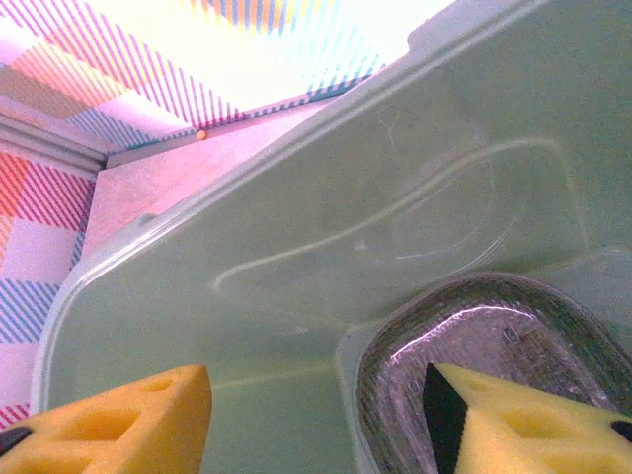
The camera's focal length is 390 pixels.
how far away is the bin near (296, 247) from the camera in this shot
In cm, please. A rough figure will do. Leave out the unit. 15
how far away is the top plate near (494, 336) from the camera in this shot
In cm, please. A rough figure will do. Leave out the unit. 21
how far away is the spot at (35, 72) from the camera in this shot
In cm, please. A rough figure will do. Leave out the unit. 40
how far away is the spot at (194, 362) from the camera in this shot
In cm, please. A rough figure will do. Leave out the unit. 21
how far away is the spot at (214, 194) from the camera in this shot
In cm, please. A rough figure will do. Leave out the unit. 11
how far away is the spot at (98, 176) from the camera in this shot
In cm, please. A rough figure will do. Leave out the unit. 59
